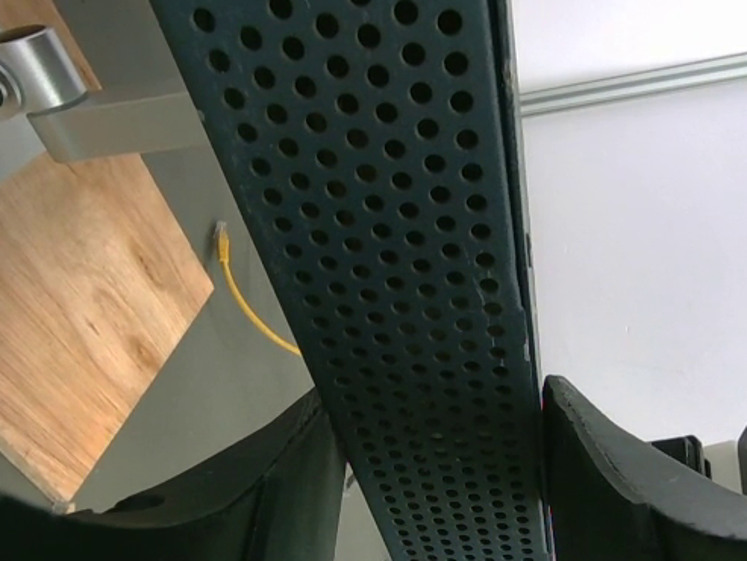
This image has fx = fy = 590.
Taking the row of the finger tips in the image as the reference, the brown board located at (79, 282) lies above it.
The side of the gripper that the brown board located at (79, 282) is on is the left.
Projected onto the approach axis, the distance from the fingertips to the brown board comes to 18 centimeters.
